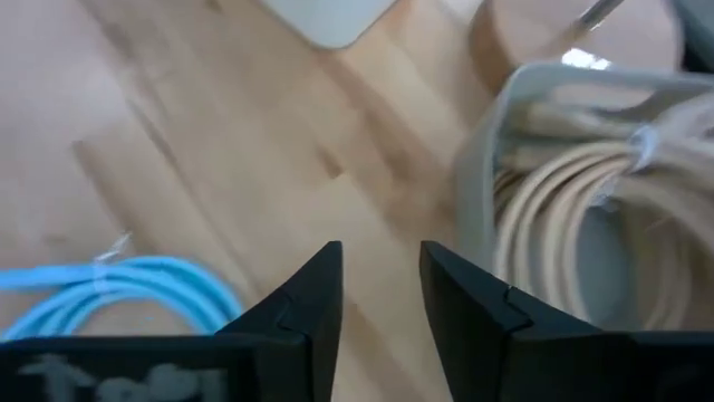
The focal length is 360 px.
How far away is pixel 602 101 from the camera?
0.190 metres

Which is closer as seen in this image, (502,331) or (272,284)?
(502,331)

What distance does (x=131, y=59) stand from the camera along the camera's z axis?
0.789 feet

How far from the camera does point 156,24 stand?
24.8cm

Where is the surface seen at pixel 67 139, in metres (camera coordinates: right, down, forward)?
(-0.180, -0.039, 0.224)

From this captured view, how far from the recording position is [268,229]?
22.6 cm

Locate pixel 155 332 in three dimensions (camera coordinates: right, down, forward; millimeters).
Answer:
(-114, 75, 205)

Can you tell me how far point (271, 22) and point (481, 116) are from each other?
6.47 inches

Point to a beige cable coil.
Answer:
(580, 229)

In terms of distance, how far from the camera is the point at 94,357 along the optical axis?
34mm

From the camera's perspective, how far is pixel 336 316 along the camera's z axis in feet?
0.279

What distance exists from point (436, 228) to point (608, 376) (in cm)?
19.6

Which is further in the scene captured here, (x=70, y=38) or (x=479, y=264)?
(x=70, y=38)

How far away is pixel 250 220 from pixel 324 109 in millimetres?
89

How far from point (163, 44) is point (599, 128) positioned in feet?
0.894

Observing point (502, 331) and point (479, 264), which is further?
point (479, 264)

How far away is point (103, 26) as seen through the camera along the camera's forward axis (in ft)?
0.799

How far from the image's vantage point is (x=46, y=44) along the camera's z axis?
0.775 ft
